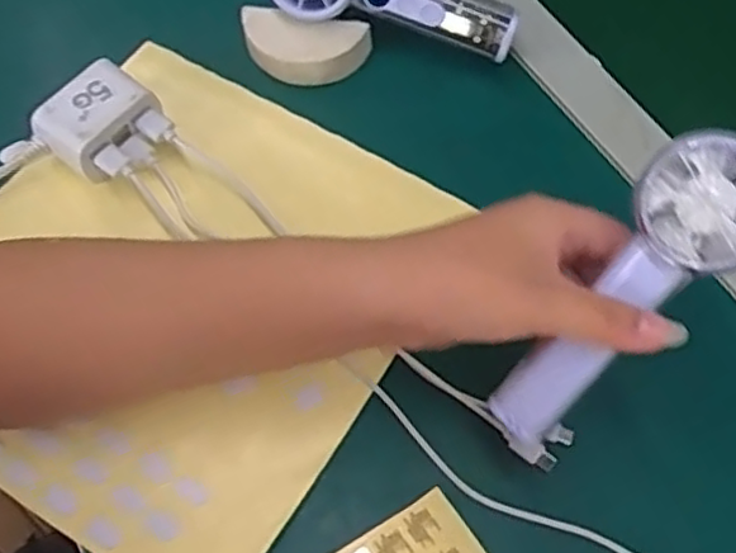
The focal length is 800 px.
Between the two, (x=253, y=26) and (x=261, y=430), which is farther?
(x=253, y=26)

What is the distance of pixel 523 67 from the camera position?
48.2cm

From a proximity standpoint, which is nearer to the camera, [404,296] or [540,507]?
[404,296]

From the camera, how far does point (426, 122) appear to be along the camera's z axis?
0.503 metres

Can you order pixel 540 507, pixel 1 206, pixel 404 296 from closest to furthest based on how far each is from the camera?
pixel 404 296 < pixel 540 507 < pixel 1 206

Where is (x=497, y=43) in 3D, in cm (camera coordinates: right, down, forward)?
(7.8, -14.0, 47.8)

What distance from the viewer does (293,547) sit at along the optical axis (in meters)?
0.371

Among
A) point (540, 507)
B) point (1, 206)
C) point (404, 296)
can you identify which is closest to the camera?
point (404, 296)

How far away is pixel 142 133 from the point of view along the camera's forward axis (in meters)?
0.454

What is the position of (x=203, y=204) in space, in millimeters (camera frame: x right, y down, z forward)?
(-95, -41, 467)

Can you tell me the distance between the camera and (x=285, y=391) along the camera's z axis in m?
0.408

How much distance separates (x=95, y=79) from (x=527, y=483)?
0.314m

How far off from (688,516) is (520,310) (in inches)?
5.83

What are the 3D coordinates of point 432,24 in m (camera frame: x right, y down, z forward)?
(0.039, -0.150, 0.476)

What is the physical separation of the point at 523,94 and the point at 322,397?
8.79 inches

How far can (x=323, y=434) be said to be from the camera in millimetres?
394

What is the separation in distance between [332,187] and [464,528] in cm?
20.2

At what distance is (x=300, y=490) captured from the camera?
0.381m

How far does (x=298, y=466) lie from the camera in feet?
1.268

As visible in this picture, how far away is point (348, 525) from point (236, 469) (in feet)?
0.198

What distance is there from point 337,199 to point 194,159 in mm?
84

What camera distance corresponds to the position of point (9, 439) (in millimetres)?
398

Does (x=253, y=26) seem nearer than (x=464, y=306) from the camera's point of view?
No
